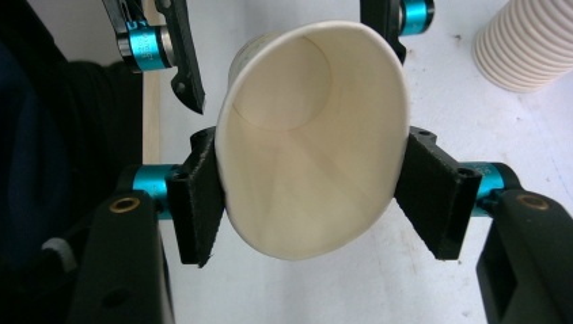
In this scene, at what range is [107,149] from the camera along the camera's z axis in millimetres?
309

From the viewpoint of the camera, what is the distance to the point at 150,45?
0.342 feet

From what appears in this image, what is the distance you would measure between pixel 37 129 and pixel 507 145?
38.3cm

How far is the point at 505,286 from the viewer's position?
0.212ft

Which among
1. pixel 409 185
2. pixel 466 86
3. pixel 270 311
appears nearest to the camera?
pixel 409 185

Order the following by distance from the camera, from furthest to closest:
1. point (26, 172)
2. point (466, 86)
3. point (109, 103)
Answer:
point (109, 103) > point (466, 86) > point (26, 172)

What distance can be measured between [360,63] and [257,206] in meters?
0.059

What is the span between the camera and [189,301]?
18.3cm

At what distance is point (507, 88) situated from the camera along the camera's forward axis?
251mm

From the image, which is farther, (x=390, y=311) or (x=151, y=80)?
(x=151, y=80)

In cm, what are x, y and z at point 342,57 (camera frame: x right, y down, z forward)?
(2.0, -3.7, 10.4)

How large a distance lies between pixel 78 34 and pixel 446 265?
1.223 metres

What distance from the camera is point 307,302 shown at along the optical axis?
0.614ft

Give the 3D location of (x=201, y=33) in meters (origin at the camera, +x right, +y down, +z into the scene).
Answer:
(-0.071, -0.108, 0.247)

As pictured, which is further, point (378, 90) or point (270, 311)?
point (270, 311)

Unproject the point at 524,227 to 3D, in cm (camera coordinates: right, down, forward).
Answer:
(4.9, 1.3, 6.0)

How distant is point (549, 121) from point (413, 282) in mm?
183

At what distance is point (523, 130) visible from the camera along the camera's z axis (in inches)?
9.42

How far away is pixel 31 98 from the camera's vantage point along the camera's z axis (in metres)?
0.249

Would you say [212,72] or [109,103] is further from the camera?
[109,103]

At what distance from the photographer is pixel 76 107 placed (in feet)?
1.024

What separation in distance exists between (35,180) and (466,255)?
32.1cm

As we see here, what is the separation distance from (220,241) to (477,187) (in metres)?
0.160
